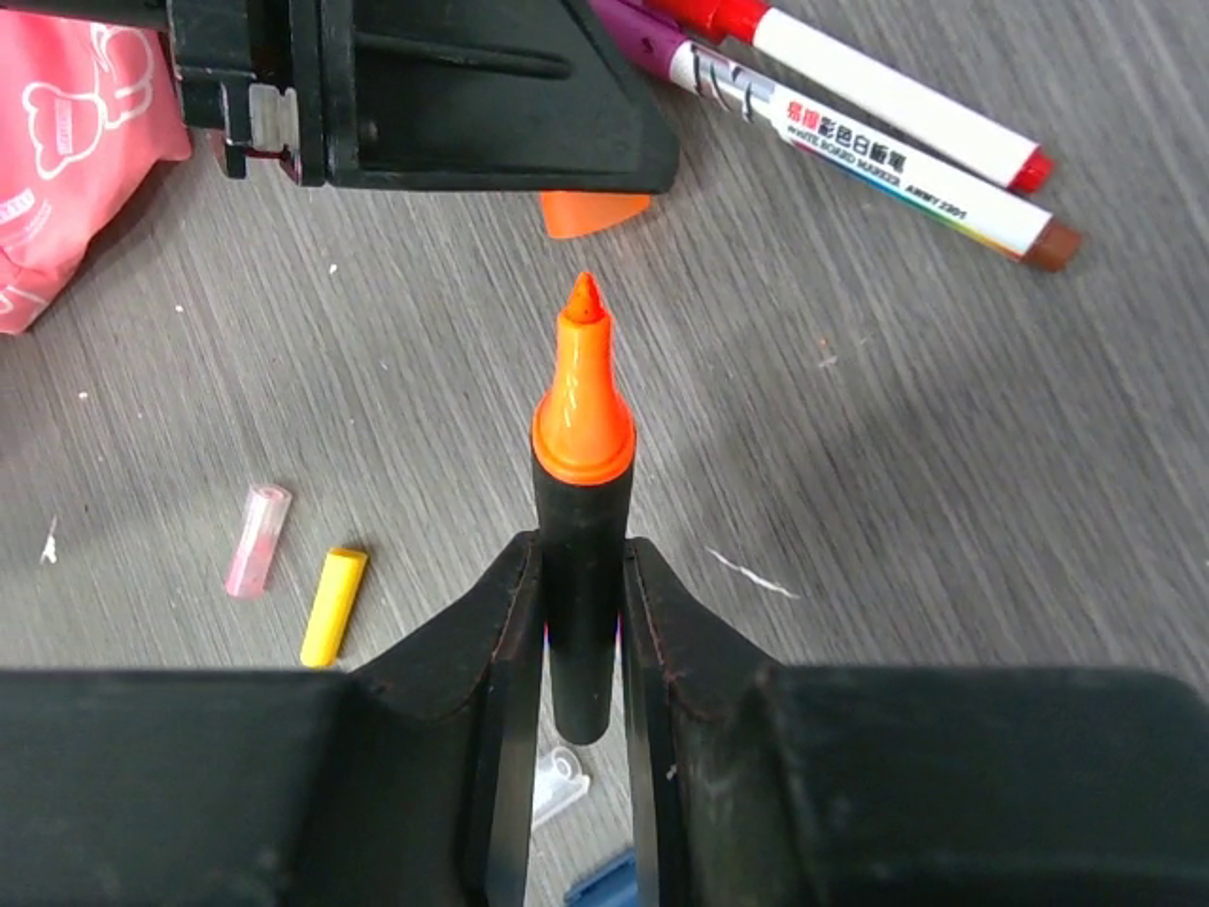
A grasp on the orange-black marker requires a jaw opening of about 14 mm.
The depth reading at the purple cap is 178 mm.
